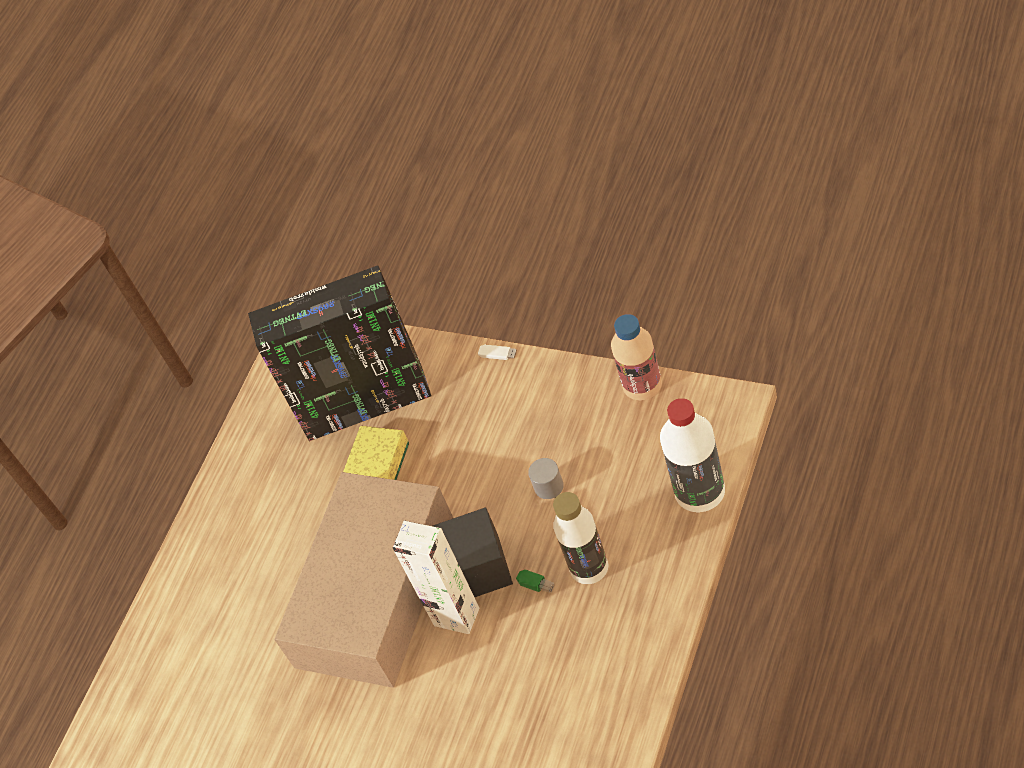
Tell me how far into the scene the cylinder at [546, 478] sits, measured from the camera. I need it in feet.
about 6.9 feet
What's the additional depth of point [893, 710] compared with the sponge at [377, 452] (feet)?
about 2.0 feet
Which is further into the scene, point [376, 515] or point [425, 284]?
point [425, 284]
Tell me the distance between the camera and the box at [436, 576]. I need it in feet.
about 6.3 feet
